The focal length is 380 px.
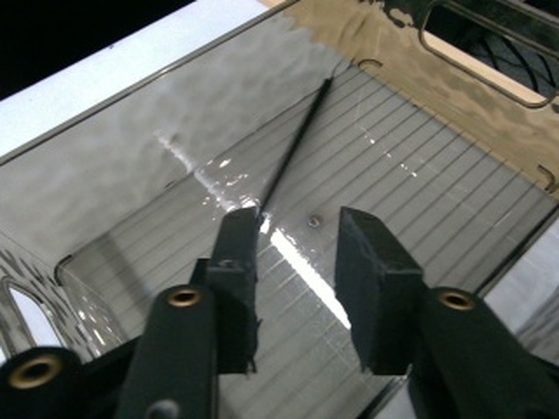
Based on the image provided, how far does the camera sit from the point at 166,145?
0.20m

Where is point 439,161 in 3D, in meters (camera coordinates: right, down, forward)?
(0.096, -0.029, 0.233)

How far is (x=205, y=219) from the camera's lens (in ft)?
0.71

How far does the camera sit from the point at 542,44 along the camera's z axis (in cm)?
19.4

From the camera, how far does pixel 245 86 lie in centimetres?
21.6

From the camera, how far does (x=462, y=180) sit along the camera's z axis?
22.6cm

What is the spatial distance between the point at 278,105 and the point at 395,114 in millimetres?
77

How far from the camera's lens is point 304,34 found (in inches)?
8.73

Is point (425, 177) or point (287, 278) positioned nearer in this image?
point (287, 278)

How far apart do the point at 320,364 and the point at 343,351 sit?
12 mm

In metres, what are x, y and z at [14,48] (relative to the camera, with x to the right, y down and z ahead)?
(-0.211, -0.129, 0.290)

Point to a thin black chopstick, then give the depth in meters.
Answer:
[294, 145], 0.240 meters

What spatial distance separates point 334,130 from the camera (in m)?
0.25

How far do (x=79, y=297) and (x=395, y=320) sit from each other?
0.18 meters

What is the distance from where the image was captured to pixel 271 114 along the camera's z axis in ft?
0.82

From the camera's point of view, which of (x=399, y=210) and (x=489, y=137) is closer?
(x=399, y=210)

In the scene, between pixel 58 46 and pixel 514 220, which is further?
pixel 58 46

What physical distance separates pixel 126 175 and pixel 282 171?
0.09 meters
